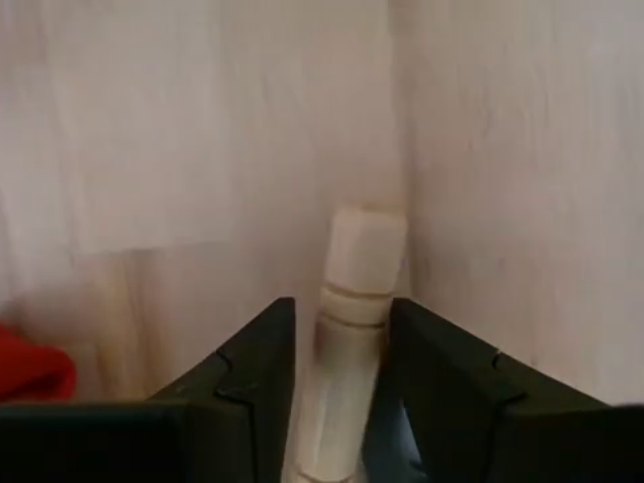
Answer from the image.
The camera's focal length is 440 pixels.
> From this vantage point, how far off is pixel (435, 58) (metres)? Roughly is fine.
Looks like 0.11 metres.
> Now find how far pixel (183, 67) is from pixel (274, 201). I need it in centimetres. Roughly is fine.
It's about 4 centimetres.
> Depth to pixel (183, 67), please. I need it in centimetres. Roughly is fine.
Roughly 12 centimetres from the viewpoint.
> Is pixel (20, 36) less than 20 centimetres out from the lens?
yes
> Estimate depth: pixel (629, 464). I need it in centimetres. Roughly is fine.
Approximately 4 centimetres.
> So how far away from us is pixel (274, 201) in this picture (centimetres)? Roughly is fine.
Close to 12 centimetres.
